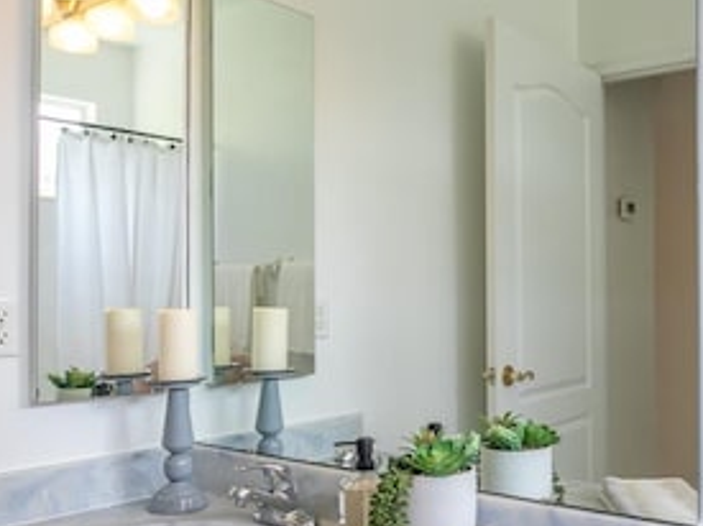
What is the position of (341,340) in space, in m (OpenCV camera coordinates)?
(-0.01, 0.15, 1.62)

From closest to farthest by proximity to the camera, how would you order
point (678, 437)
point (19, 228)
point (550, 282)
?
point (678, 437) → point (550, 282) → point (19, 228)

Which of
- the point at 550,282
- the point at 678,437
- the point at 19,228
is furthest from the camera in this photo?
the point at 19,228

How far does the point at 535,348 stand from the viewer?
1.30 meters

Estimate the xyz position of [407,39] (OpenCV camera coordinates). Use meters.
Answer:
(0.11, -0.43, 1.53)

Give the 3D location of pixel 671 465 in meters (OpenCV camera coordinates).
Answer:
(0.44, 0.28, 1.08)

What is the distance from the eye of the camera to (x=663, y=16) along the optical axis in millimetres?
1097

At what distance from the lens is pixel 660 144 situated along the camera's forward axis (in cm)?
112

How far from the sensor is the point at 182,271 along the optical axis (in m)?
1.80

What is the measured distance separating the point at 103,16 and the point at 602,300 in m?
1.14

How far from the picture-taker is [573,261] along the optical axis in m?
1.26

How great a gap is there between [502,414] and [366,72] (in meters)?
0.71

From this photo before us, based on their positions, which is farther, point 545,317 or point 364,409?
point 364,409

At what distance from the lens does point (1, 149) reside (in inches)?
61.0

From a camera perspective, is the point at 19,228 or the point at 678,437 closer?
the point at 678,437

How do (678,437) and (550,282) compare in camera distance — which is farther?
(550,282)

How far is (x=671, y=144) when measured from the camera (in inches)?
43.5

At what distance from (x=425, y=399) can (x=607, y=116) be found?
587 millimetres

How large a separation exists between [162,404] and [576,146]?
1037mm

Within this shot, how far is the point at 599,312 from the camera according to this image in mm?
1217

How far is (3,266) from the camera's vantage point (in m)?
1.55

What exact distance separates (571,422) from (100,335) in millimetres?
934

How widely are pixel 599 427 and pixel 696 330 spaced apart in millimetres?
222
